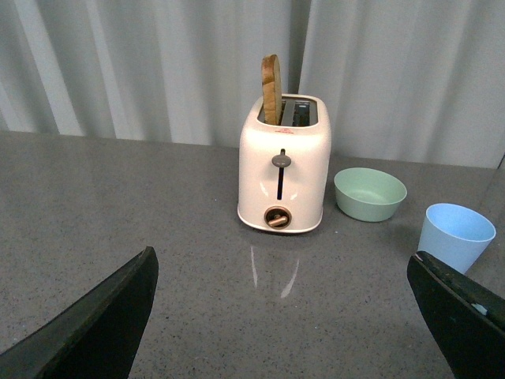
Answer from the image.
**Question:** How far apart sideways are the gripper tips and the toaster, and in what direction? Roughly is fine.
**Answer:** Looks like 3 cm to the right.

**Question:** Give me the fingertip distance to the cup located at 465,229. Roughly is fine.
**Answer:** Roughly 42 cm.

**Question:** if the hand moves 54 cm straight ahead, does it still fall short of the toaster
**Answer:** No

